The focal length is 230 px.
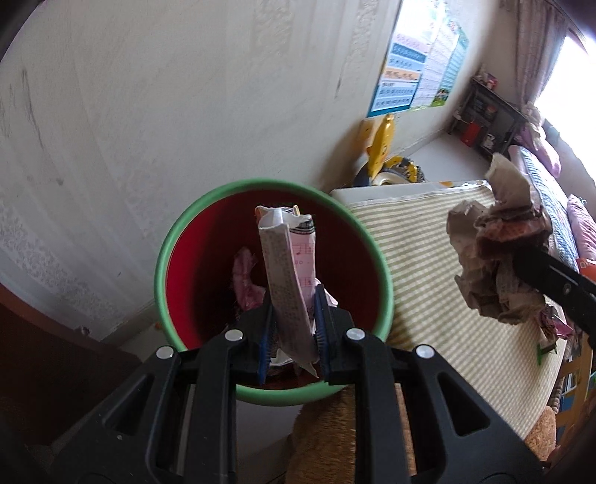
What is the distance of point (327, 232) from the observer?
11.54 inches

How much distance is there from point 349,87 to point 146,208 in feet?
1.793

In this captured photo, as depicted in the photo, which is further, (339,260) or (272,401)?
(339,260)

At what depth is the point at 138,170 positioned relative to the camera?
28.6 centimetres

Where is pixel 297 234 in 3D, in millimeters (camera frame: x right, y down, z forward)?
(0, 0, 100)

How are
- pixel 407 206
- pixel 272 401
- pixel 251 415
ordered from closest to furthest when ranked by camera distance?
pixel 272 401
pixel 407 206
pixel 251 415

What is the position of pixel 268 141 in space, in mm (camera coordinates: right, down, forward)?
(-60, -199, 457)

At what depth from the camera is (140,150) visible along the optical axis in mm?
266

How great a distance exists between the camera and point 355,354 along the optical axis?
0.070m

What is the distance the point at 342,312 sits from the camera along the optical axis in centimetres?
9.3

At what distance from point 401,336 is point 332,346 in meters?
0.193

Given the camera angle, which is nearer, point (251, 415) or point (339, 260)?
point (339, 260)

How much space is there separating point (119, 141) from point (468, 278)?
1.327ft

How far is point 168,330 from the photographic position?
16.2cm

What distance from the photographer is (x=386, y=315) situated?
19.3cm

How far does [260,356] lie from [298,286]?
1.28 inches

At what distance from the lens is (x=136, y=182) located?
296 mm
